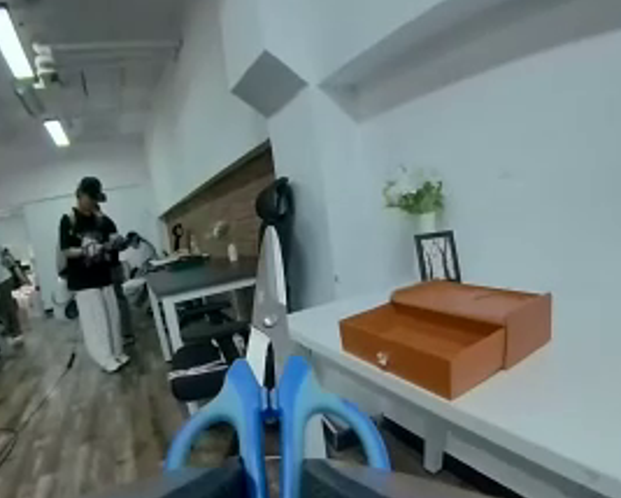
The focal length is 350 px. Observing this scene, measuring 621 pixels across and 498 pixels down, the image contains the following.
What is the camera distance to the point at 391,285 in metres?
1.440

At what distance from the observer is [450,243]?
106.6 centimetres

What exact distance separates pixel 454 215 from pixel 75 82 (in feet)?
14.829

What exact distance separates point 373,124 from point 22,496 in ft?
7.816

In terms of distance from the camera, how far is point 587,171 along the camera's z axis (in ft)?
2.487

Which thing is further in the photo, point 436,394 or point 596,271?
point 596,271

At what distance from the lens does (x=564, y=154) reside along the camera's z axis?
2.633 ft

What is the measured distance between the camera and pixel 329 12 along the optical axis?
1.221m

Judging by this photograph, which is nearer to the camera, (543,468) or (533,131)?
(543,468)

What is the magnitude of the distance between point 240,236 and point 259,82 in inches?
58.04

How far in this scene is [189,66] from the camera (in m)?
3.218

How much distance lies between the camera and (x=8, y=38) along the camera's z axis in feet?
7.416

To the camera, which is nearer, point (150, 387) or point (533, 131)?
point (533, 131)

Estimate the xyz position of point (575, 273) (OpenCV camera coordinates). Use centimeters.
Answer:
(68.6, 4.9, 81.2)

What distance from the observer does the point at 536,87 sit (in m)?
0.828

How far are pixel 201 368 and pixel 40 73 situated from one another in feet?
12.339

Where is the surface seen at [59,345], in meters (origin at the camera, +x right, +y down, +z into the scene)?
(-3.213, 1.196, 3.738)

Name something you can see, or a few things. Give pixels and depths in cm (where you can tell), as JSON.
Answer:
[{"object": "orange box", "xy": [447, 333], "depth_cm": 59.2}, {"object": "scissors", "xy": [270, 424]}]
